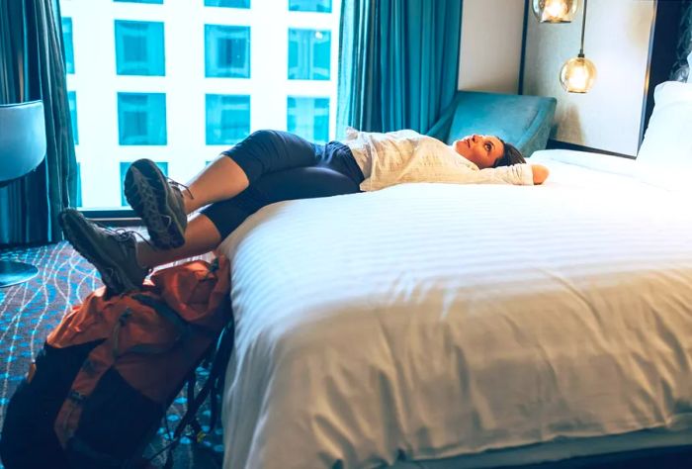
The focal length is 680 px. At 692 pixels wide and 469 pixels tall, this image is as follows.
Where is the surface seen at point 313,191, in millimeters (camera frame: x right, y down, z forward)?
(-105, -140, 2215)

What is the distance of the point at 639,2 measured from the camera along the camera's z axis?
3.12 m

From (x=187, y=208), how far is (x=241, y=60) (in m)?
2.97

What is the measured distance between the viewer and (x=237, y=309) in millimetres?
1394

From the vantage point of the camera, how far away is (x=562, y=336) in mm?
1232

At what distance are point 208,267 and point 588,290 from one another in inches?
36.9

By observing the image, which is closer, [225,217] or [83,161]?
[225,217]

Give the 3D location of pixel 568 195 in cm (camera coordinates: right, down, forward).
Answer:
(70, -12, 213)

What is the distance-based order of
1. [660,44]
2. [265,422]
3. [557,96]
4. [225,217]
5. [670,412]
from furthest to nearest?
[557,96] → [660,44] → [225,217] → [670,412] → [265,422]

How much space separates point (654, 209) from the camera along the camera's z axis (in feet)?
6.26

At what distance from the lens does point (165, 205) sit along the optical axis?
5.75ft

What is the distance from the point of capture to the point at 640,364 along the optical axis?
1.26m

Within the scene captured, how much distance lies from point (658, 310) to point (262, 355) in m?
0.76

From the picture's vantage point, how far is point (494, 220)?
67.0 inches

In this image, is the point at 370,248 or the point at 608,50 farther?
the point at 608,50

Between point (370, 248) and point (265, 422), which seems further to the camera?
point (370, 248)

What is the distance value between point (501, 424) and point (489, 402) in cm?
5

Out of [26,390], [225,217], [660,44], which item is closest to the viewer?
[26,390]

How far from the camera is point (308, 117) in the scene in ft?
16.0

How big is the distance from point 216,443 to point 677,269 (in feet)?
3.83

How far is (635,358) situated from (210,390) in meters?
0.99

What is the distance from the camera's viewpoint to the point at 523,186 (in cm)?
237

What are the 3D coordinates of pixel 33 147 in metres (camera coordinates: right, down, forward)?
(-1.39, -0.38, 3.02)
